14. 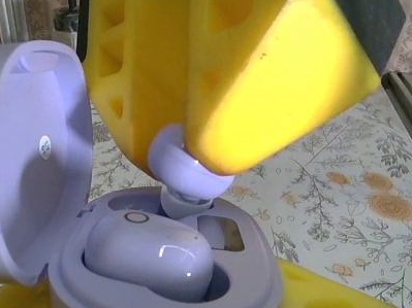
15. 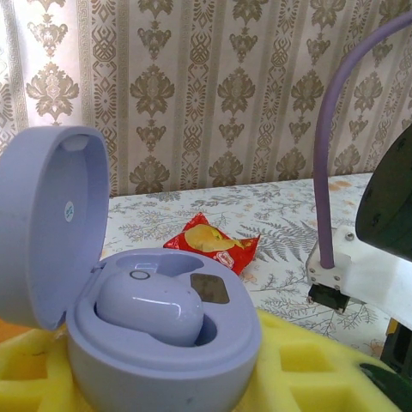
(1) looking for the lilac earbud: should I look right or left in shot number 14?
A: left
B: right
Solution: A
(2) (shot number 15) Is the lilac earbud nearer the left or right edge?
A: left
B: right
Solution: A
